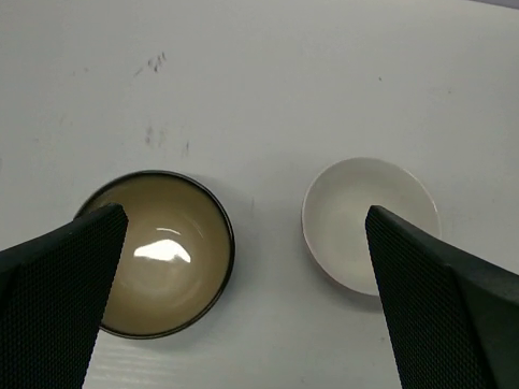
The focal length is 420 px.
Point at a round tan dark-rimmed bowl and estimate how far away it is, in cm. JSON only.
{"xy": [174, 267], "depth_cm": 36.2}
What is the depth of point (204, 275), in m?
0.339
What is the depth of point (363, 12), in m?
0.503
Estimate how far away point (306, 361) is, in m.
0.350
